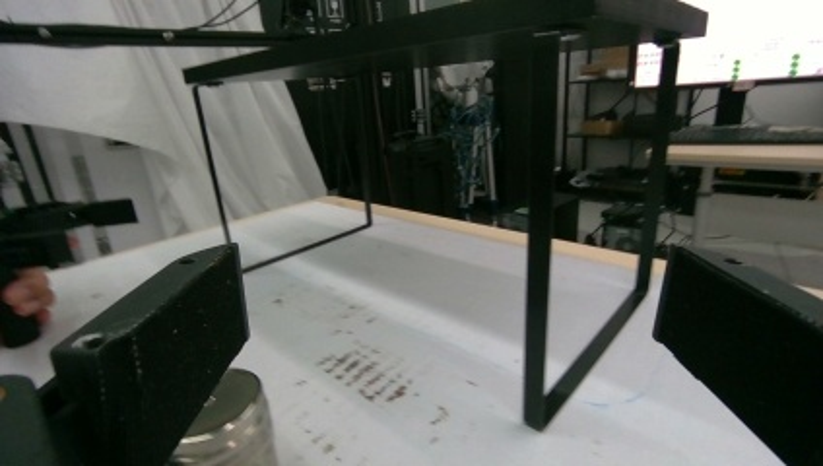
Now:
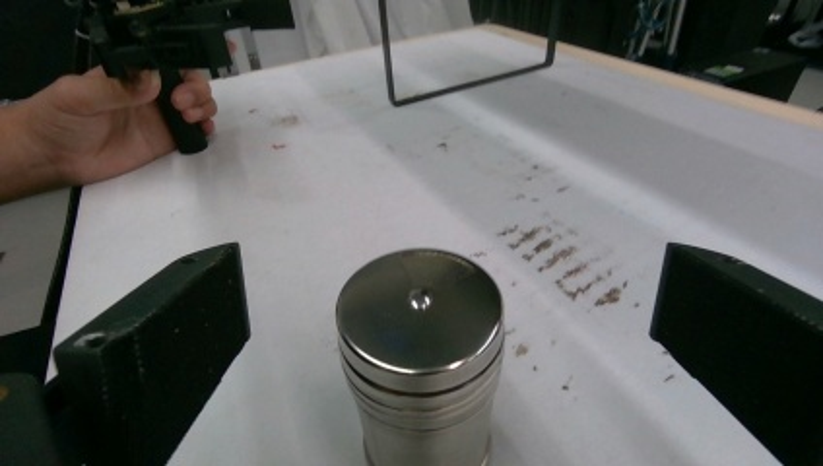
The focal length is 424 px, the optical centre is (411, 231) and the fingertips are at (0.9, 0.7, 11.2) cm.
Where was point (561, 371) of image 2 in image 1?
[358, 456]
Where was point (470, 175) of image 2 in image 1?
[299, 322]
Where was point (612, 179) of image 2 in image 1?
[408, 307]
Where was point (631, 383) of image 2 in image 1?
[407, 451]
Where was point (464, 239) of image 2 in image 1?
[289, 373]
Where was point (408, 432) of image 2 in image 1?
out of view
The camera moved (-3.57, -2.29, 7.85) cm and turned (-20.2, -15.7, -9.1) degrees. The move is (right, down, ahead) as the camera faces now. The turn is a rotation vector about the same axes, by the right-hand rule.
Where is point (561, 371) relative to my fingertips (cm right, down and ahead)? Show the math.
Same point in image 1: (358, 456)
Lens distortion: small
With the camera's turn undone = (358, 456) rotated by (20.2, 15.7, 9.1) degrees = (455, 287)
Parallax in x = 455 - 561 = -106 px
Pixels from centre = 455 - 411 = 44 px
Depth = (focal length * move right - pixels from centre * move ahead) / parallax = (424 * (-3.57) - 44 * 7.85) / (-106) = (-1513.68 - 345.4) / (-106) = -1859.08 / (-106) = 17.5 cm
Right of the camera = (x - centre x) * depth / focal length = (561 - 411) * 17.5 / 424 = 6.2 cm
Down from the camera = (y - centre y) * depth / focal length = (371 - 231) * 17.5 / 424 = 5.8 cm
From the fingertips = (right, down, depth) - fingertips = (6.2, 5.8, 17.5) - (0.9, 0.7, 11.2) = (5.3, 5.1, 6.3) cm
Between the fingers? no
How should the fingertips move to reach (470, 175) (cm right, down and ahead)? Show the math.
Same point in image 1: (299, 322)
Lens distortion: small
With the camera's turn undone = (299, 322) rotated by (20.2, 15.7, 9.1) degrees = (418, 161)
Parallax in x = 418 - 470 = -52 px
Pixels from centre = 418 - 411 = 7 px
Depth = (focal length * move right - pixels from centre * move ahead) / parallax = (424 * (-3.57) - 7 * 7.85) / (-52) = (-1513.68 - 54.95) / (-52) = -1568.63 / (-52) = 30.2 cm
Right of the camera = (x - centre x) * depth / focal length = (470 - 411) * 30.2 / 424 = 4.2 cm
Down from the camera = (y - centre y) * depth / focal length = (175 - 231) * 30.2 / 424 = -4.0 cm
From the fingertips = (right, down, depth) - fingertips = (4.2, -4.0, 30.2) - (0.9, 0.7, 11.2) = (3.3, -4.7, 19.0) cm
Between the fingers? no
